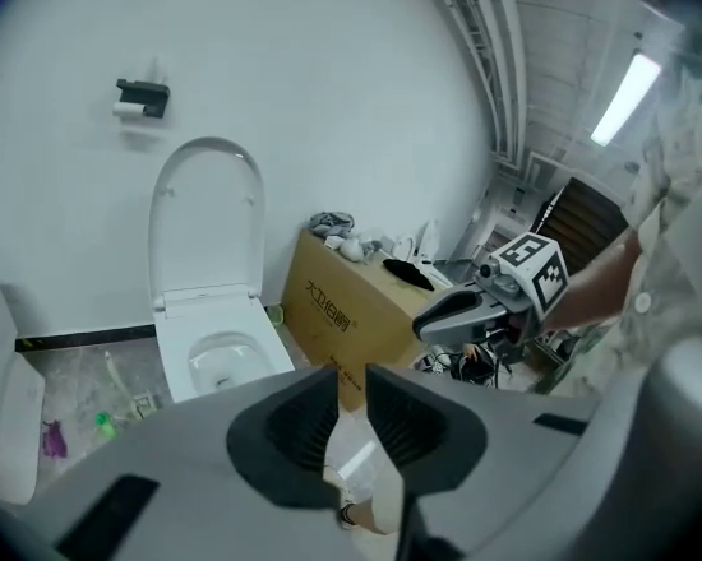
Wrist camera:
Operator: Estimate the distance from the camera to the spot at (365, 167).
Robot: About 109.9 cm.
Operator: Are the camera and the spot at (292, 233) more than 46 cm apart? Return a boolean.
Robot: True
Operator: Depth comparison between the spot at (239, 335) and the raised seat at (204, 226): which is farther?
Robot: The spot at (239, 335).
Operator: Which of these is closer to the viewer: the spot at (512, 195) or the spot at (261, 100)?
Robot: The spot at (261, 100).
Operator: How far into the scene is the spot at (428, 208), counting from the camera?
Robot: About 195.4 cm.
